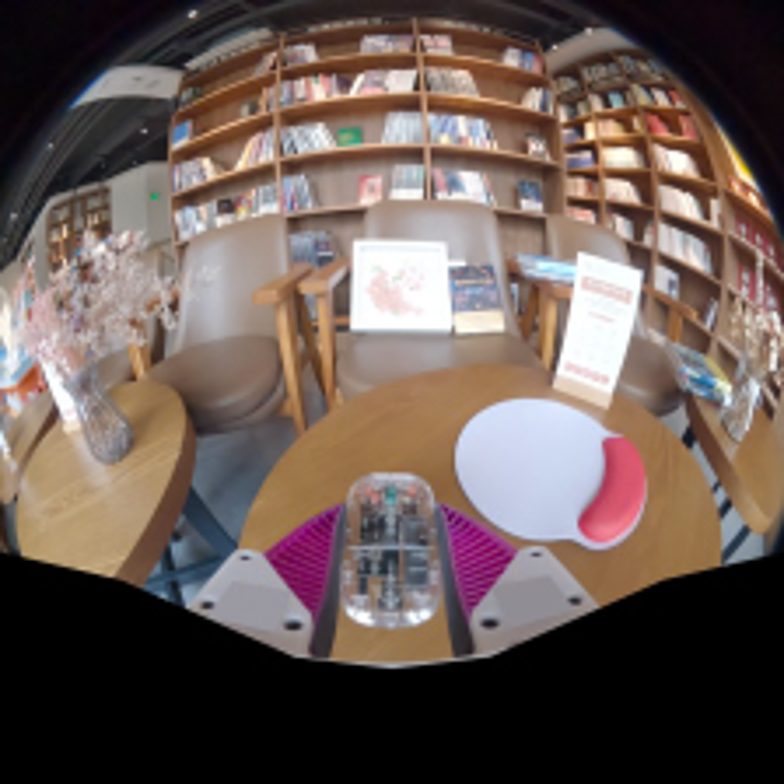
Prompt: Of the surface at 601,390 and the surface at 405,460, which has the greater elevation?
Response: the surface at 601,390

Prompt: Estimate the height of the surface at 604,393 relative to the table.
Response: around 1.9 centimetres

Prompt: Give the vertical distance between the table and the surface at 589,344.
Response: around 8.9 centimetres

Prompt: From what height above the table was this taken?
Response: around 25.5 centimetres

